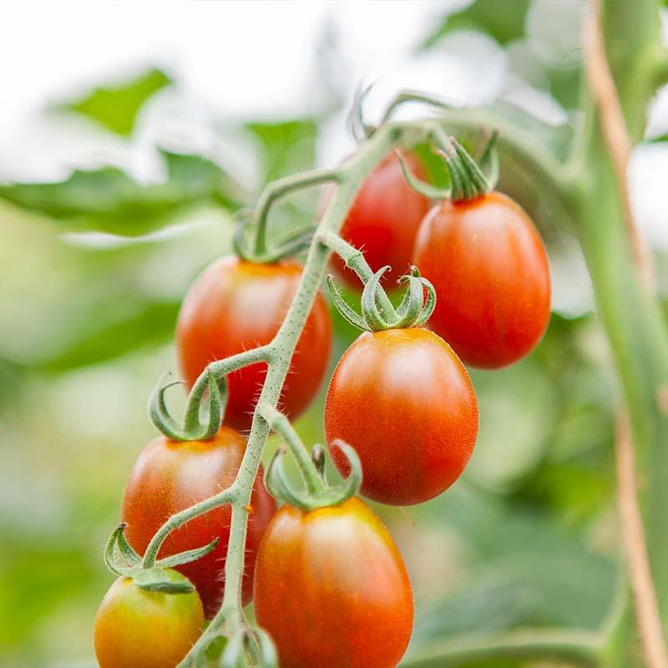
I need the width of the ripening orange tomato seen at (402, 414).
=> 3.2 centimeters
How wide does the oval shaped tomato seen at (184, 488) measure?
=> 3.3 centimeters
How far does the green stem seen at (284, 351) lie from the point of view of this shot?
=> 29.3 centimeters
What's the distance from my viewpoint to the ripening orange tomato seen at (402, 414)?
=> 28.7 centimeters
